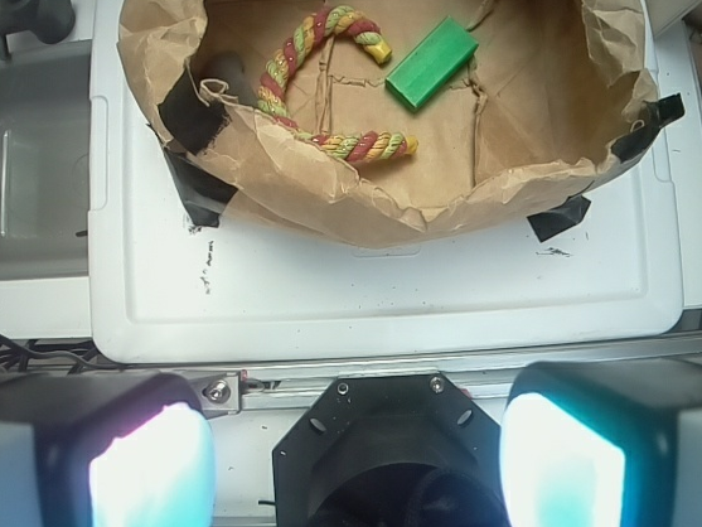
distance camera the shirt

I can't tell, because I don't see any shirt.

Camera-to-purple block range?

I can't answer that: there isn't a purple block in the photo.

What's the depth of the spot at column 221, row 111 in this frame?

About 159 millimeters.

